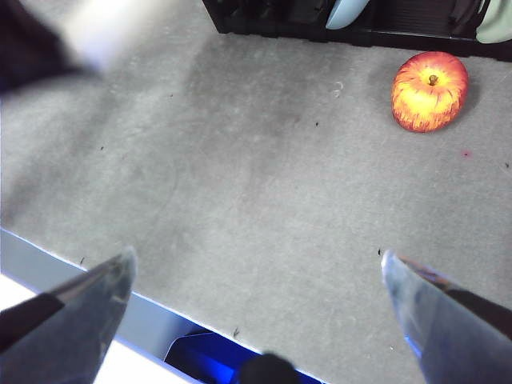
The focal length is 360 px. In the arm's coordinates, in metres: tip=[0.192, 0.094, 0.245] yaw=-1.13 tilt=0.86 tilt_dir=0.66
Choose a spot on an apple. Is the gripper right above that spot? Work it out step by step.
Apple: pixel (430, 90)
Spot straight below the gripper: (321, 327)
Offset right in the picture ≈ 0.118 m
Offset up in the picture ≈ 0.195 m
Picture right, in the arm's axes = (cos(yaw), sin(yaw)) = (cos(-1.13), sin(-1.13)) = (0.427, -0.904)
Picture up, in the arm's axes = (-sin(yaw), cos(yaw)) = (0.904, 0.427)
Move = offset right × picture right + offset up × picture up = 0.118 × (0.427, -0.904) + 0.195 × (0.904, 0.427) = (0.227, -0.023) m
New position = tip + move = (0.192, 0.094) + (0.227, -0.023) = (0.419, 0.071) m
Distance to move = √(0.227² + (-0.023)²) = 0.228 m
Lined up (within 0.02 m)? 0.228 ≥ 0.02, so no
